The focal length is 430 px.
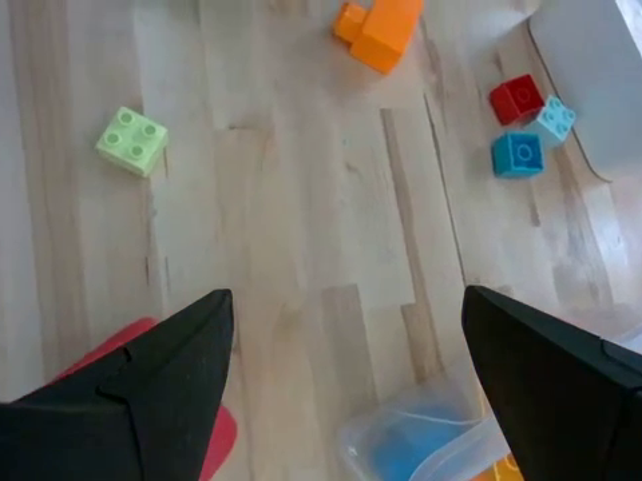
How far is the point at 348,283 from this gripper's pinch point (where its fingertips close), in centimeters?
20.6

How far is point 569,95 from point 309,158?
0.835ft

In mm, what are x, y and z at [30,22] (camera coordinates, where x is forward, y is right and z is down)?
(286, -195, -147)

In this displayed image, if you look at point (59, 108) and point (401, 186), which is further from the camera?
point (401, 186)

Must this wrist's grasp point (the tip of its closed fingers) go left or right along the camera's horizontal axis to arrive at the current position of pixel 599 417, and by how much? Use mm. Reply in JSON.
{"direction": "right", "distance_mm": 31}

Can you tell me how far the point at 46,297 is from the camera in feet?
0.854

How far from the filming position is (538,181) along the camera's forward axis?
381mm

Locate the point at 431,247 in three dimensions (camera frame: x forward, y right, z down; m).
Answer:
(0.339, 0.086, 0.006)

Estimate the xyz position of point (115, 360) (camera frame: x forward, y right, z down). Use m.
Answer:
(0.069, -0.033, 0.019)

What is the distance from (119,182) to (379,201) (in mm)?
184

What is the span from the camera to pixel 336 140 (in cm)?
33.3

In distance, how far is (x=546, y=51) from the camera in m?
0.400

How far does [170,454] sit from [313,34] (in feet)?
1.116

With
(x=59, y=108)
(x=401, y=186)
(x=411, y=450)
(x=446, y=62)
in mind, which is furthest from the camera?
(x=446, y=62)

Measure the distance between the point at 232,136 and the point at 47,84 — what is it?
0.404ft

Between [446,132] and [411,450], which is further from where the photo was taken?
[446,132]

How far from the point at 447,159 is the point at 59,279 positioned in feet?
0.967

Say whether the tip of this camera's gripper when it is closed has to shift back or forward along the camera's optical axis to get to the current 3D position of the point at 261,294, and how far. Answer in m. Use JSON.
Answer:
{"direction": "forward", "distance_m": 0.187}

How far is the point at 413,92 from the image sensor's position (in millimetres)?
362

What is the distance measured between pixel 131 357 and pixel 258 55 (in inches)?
11.98

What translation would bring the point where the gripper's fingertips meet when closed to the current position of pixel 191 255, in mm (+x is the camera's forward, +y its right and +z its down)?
(179, -95, -8)

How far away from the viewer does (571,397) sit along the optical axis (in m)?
0.069

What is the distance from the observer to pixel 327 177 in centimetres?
32.6

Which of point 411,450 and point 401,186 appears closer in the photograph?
point 411,450

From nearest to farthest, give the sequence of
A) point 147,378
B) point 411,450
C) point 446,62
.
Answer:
point 147,378 < point 411,450 < point 446,62

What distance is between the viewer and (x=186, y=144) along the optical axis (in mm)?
301

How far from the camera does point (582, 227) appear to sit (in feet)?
1.263
